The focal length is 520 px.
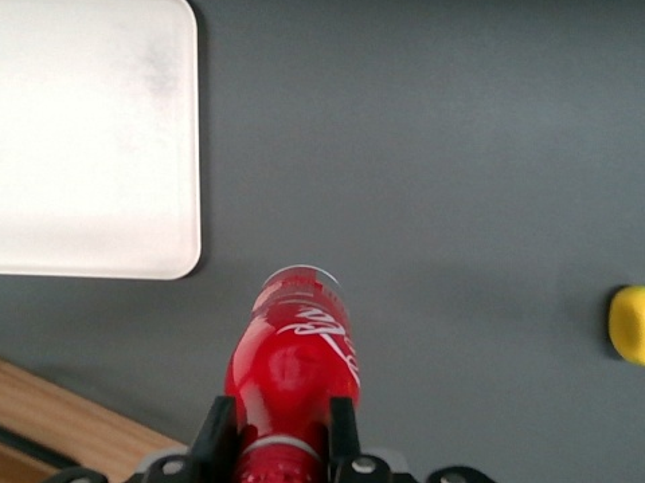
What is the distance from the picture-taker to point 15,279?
1.674ft

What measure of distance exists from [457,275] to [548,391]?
0.170 meters

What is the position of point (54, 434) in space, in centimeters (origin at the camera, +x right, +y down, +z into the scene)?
(-25.4, 18.3, 47.7)

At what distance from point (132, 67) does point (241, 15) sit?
10.9 cm

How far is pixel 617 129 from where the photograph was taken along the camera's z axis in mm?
494

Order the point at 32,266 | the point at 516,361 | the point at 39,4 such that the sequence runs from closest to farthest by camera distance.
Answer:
1. the point at 39,4
2. the point at 32,266
3. the point at 516,361

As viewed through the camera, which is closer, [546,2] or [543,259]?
[546,2]

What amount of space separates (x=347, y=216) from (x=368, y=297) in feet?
0.283

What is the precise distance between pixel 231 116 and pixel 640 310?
42.7cm

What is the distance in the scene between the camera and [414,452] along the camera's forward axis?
1.878 ft

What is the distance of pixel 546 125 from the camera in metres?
0.490

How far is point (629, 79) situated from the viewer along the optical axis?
483mm

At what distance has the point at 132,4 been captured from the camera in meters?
0.452

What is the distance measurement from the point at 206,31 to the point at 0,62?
0.190 m

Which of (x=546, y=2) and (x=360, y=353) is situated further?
(x=360, y=353)

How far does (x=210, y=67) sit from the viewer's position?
1.535 feet

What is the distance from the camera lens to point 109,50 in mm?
461

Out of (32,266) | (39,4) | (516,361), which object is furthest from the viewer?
(516,361)

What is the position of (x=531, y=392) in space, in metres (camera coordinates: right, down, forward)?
(0.225, 0.163, 0.559)

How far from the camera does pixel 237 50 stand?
46.5 centimetres

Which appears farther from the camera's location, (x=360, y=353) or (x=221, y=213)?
(x=360, y=353)

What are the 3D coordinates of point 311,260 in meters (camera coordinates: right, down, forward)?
(-0.012, 0.020, 0.514)

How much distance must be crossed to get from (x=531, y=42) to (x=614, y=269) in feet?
0.788
